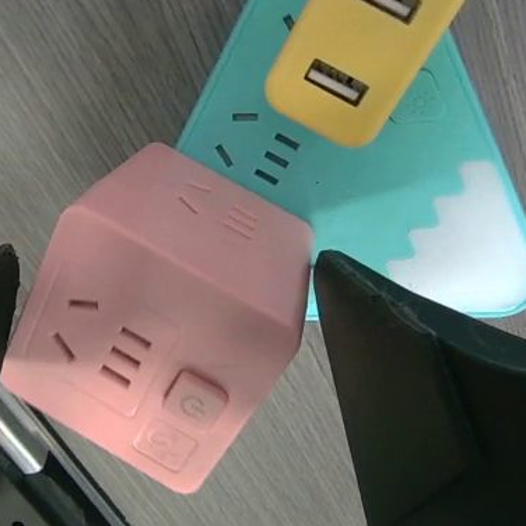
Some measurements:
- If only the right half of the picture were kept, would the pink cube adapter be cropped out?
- yes
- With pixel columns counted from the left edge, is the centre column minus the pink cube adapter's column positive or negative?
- positive
